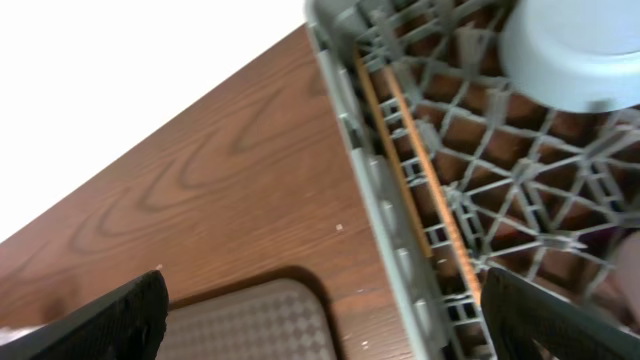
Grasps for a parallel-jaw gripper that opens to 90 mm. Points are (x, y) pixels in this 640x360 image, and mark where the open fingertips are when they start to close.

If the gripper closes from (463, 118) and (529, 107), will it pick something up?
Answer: Yes

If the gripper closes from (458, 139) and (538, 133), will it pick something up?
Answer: No

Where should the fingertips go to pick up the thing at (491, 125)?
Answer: [[472, 115], [518, 112]]

